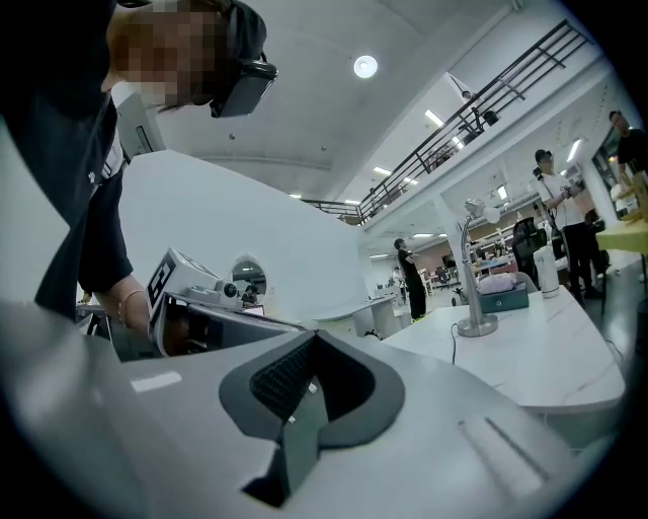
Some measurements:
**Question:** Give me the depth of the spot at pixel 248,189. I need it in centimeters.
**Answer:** 205.8 cm or so.

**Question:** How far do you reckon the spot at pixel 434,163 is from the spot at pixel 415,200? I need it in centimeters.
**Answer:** About 97.1 cm apart.

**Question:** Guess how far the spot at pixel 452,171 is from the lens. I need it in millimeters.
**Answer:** Close to 2132 mm.

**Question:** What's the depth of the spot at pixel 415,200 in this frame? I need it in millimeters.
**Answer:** Maybe 2995 mm.

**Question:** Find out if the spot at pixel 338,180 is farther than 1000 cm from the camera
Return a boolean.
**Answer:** false

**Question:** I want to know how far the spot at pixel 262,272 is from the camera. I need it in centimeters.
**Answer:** It's 183.0 cm away.

